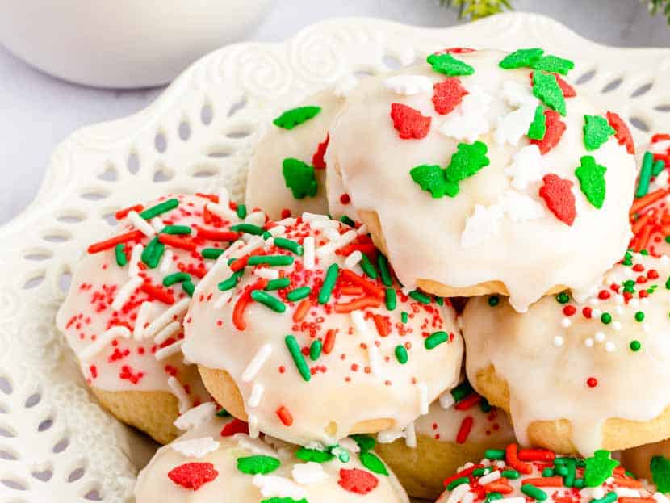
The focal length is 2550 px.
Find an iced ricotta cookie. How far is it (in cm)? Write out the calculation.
Location: (487, 173)
Opposite edges: (332, 124), (626, 217)
Size in the image = sqrt((626 - 332)^2 + (217 - 124)^2) = 308 px
True size: about 6.2 cm
Distance = focal length * true size / size in the image = 2550 * 6.2 / 308 = 51.3 cm
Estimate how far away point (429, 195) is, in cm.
51.0
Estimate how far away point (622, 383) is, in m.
0.52
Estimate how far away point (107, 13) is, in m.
0.60
